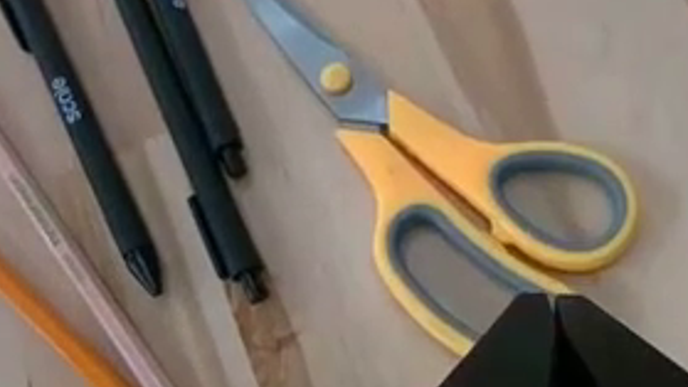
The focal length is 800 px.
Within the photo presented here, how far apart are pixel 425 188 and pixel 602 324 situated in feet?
0.518

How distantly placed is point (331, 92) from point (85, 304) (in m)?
0.102

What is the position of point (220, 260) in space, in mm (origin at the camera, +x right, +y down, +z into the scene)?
(-37, 21, 259)

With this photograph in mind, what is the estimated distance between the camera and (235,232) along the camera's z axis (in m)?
0.257

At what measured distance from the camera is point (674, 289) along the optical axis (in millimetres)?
227

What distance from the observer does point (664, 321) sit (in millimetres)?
224

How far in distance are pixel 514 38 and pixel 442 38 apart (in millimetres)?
24

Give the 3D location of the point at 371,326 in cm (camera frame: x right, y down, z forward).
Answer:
(0.9, 4.0, 24.5)

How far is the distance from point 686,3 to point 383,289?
0.141 meters

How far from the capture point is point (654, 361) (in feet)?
0.257

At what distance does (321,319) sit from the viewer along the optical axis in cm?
24.9

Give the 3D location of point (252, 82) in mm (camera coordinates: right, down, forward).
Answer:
(-29, -38, 282)

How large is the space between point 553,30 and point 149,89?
140 mm

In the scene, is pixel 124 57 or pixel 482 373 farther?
pixel 124 57

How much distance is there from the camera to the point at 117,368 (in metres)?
0.258

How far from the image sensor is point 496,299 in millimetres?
238

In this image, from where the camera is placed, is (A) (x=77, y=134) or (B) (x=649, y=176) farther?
(A) (x=77, y=134)

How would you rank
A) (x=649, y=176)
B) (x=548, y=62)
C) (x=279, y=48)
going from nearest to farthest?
(x=649, y=176)
(x=548, y=62)
(x=279, y=48)

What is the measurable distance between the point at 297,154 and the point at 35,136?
3.59 inches

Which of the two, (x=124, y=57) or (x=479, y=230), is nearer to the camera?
(x=479, y=230)

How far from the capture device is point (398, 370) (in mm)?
238

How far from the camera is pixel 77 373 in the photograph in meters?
0.261

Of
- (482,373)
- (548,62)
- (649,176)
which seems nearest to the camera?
(482,373)
